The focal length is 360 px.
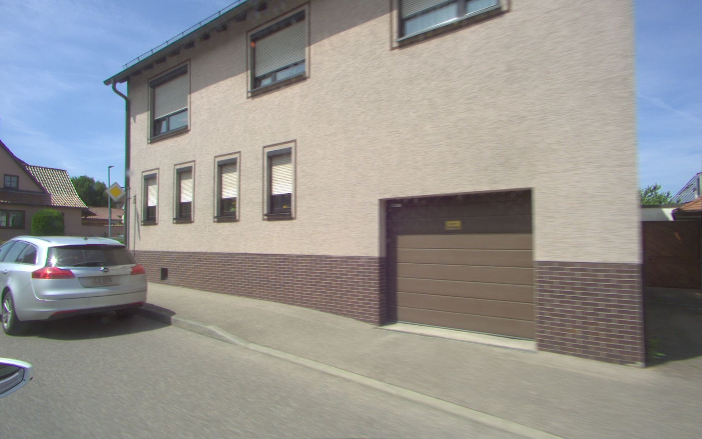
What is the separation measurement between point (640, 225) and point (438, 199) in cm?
265

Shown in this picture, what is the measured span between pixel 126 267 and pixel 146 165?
614cm

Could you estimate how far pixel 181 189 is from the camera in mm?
9957

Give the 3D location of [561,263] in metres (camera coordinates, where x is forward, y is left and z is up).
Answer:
(4.74, -2.77, -0.47)

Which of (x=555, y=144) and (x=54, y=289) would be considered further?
(x=54, y=289)

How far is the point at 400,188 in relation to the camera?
19.9 ft

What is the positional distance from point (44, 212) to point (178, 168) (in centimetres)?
2474

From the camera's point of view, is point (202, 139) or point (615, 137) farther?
point (202, 139)

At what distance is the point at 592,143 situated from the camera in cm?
461

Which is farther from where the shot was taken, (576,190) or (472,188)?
(472,188)

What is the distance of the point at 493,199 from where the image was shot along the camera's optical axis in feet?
18.2

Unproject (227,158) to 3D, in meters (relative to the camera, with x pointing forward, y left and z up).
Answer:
(8.74, 3.02, 1.57)

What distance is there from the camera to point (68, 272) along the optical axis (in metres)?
5.25

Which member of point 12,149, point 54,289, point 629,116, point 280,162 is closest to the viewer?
point 629,116

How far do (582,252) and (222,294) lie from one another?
7349mm

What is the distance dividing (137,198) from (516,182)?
1085 centimetres

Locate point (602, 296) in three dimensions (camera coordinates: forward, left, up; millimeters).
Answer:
(4495, -3140, -847)

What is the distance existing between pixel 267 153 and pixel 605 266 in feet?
21.1

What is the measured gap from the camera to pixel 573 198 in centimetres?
469

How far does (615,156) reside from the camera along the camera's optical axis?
4.47 meters

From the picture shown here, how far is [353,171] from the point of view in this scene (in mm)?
6621

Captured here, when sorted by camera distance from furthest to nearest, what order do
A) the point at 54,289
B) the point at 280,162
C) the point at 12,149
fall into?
the point at 12,149 → the point at 280,162 → the point at 54,289

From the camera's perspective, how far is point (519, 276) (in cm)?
534
